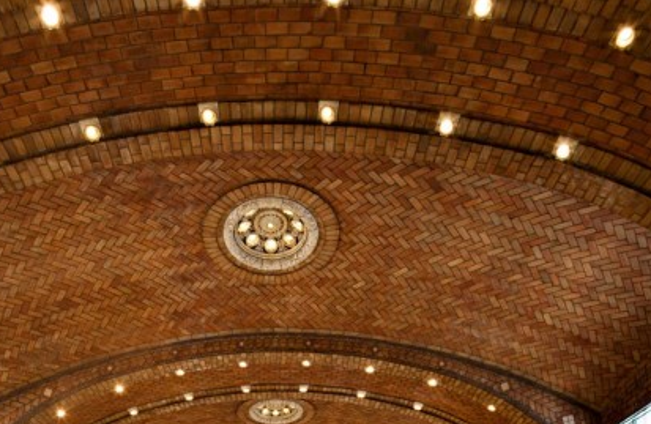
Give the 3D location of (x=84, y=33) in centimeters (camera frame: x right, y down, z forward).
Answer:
(-267, -197, 1093)

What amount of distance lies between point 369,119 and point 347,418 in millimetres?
17687

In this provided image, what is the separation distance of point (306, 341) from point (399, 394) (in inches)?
160

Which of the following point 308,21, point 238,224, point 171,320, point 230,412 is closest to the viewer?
point 308,21

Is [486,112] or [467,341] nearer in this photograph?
[486,112]

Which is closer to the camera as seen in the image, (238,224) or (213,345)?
(238,224)

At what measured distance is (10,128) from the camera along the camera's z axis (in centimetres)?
1225

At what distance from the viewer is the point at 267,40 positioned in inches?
448

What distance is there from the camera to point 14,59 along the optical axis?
1112 cm

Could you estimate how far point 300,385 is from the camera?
2467 cm

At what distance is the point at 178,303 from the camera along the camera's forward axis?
19.7 meters

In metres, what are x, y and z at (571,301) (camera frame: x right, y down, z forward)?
(4.49, 1.65, 18.23)

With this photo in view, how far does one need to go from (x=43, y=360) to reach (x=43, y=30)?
37.4 ft

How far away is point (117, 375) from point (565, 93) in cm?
1291

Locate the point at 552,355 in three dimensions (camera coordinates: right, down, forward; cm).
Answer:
(464, 294, 2031)

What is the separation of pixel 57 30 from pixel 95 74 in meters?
0.94

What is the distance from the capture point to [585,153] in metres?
12.9

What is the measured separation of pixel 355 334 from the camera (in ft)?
70.2

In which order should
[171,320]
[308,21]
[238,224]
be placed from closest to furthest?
[308,21], [238,224], [171,320]

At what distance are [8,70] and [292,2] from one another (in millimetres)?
3421

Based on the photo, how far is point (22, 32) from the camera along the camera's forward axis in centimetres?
1049

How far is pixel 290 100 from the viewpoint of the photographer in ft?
40.9

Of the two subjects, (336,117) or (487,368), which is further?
(487,368)
